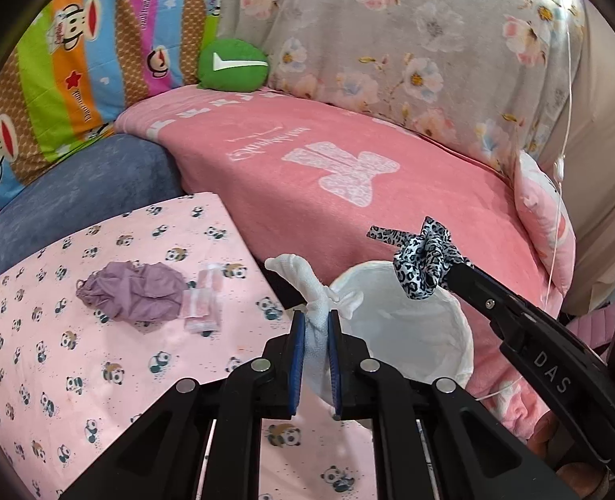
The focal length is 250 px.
Figure out the depth difference between the round white-lined bin @ column 453, row 313 and the closer limp white knitted cloth @ column 308, row 285
(in centimeters)
20.7 centimetres.

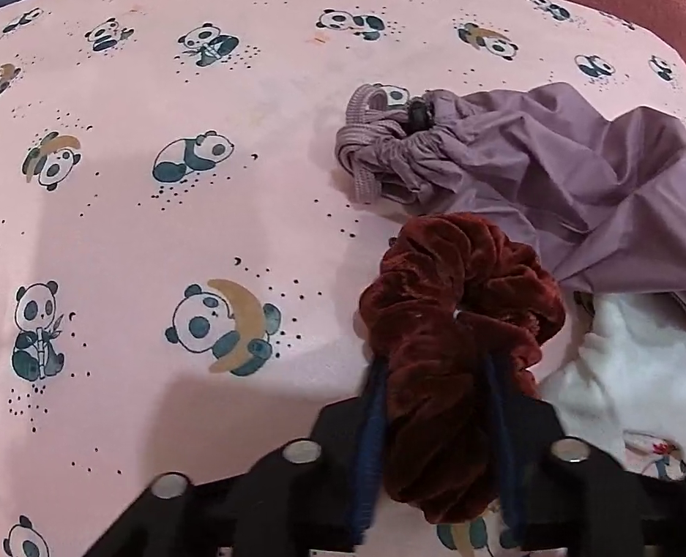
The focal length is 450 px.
Figure out the depth difference between the pink panda-print cloth @ column 86, row 242 and the closer crumpled lilac fabric @ column 584, row 191
(in centimeters)
2.0 centimetres.

